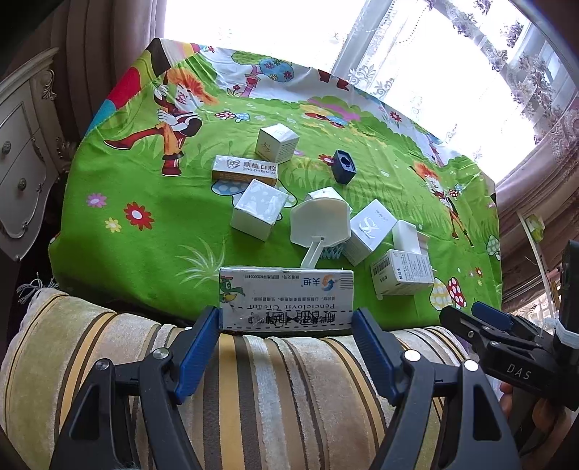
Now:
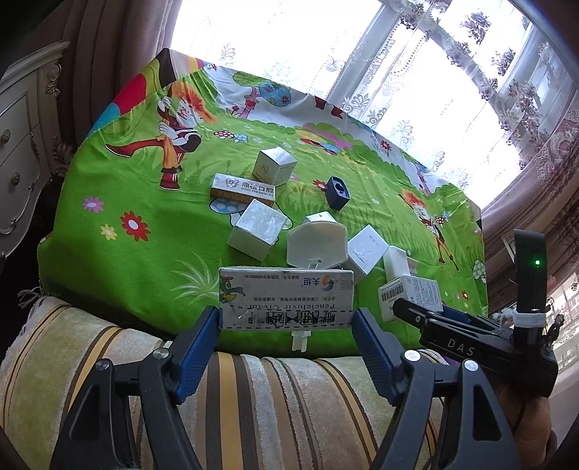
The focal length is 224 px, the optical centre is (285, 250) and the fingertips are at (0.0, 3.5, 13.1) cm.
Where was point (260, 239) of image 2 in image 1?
[260, 220]
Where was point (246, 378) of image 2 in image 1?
[249, 363]
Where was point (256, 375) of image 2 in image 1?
[259, 360]
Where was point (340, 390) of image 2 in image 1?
[351, 373]
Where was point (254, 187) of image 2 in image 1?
[255, 166]
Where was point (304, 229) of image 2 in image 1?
[307, 207]
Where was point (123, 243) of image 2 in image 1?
[128, 234]
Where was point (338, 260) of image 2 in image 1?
[342, 237]
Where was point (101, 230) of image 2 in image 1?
[105, 224]
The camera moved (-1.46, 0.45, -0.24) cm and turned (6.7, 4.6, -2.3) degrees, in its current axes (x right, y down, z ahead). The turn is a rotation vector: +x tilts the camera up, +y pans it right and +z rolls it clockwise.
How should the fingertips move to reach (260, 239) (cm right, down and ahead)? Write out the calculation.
In image 1: (260, 220)
Lens distortion: small
Corrected for the turn = (260, 220) rotated by (-6.7, -4.6, 2.3) degrees = (243, 245)
Shift in x = 243 - 260 = -17 px
Pixels from centre = 243 - 285 = -42 px
Depth = (focal length · move right - pixels from centre · move ahead) / shift = (224 · (-1.46) - (-42) · (-0.24)) / (-17) = (-327.04 - 10.08) / (-17) = -337.12 / (-17) = 19.8 cm
Right of the camera = (x - centre x) · depth / focal length = (260 - 285) · 19.8 / 224 = -2.2 cm
Down from the camera = (y - centre y) · depth / focal length = (239 - 250) · 19.8 / 224 = -1.0 cm
From the fingertips = (right, down, depth) - fingertips = (-2.2, -1.0, 19.8) - (0.0, 3.5, 13.1) = (-2.2, -4.5, 6.7) cm
Between the fingers? no
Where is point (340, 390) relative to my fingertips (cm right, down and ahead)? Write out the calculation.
In image 1: (351, 373)
Lens distortion: too large to triangulate
Depth ≈ 13.1 cm
Right of the camera ≈ 3.9 cm
Down from the camera ≈ 9.8 cm
From the fingertips = (right, down, depth) - fingertips = (3.9, 9.8, 13.1) - (0.0, 3.5, 13.1) = (3.9, 6.3, 0.0) cm
Between the fingers? no
